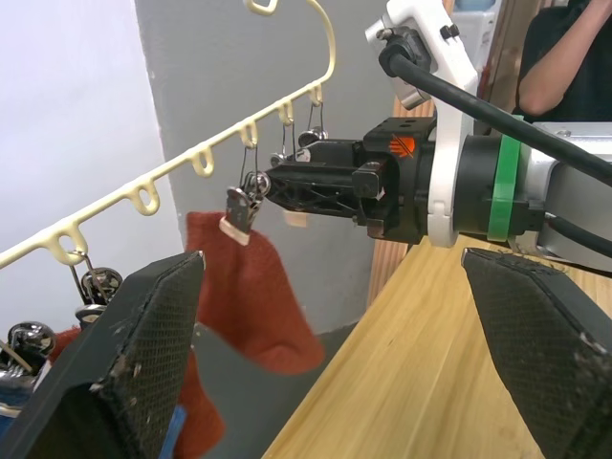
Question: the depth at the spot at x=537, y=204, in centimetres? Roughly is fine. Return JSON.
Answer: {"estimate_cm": 16}

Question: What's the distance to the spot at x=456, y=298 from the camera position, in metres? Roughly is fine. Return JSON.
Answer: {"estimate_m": 0.46}

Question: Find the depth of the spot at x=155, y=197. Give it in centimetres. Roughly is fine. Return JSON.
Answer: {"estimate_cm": 15}

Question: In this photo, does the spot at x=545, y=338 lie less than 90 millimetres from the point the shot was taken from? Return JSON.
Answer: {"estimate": true}

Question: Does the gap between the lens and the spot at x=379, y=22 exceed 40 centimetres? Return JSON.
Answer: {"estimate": false}

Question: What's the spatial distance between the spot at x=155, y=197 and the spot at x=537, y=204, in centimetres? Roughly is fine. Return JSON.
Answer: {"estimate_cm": 16}

